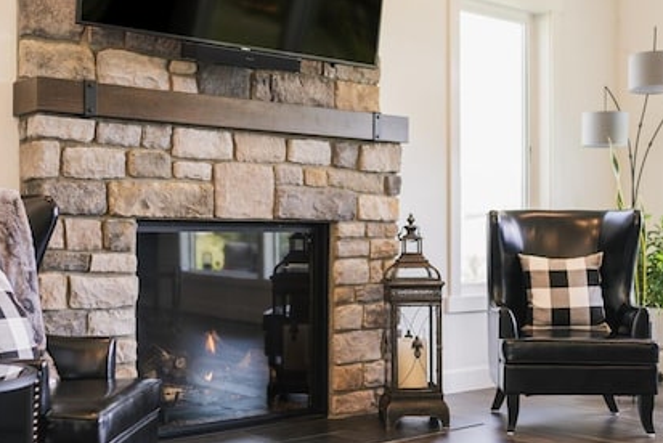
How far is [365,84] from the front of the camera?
4.74 meters

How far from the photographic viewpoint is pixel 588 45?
20.3 ft

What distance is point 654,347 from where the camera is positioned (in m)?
4.10

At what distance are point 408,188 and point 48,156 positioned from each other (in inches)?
83.4

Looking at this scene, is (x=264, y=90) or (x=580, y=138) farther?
(x=580, y=138)

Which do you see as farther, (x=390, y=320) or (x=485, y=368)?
(x=485, y=368)

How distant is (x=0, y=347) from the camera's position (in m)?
2.70

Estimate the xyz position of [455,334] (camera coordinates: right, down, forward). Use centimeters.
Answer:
(69, 63, 525)

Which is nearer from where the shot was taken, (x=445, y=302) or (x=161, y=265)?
(x=161, y=265)

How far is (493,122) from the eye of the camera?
5.72m

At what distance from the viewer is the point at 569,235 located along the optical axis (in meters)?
4.80

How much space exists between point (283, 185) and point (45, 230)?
4.56ft

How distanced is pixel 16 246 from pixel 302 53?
1740 millimetres

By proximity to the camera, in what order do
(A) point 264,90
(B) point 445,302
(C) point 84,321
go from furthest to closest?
(B) point 445,302
(A) point 264,90
(C) point 84,321

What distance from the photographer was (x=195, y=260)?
163 inches

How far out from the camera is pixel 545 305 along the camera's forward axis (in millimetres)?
4509

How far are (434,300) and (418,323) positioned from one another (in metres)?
0.18

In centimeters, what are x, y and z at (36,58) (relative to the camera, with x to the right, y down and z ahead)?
(-115, -63, 362)

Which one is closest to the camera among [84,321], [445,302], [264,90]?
[84,321]

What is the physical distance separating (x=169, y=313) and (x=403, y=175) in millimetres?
1606

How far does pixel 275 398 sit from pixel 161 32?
69.7 inches

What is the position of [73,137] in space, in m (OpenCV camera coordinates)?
(-1.00, -0.33, 3.62)

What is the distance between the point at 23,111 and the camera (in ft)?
11.7
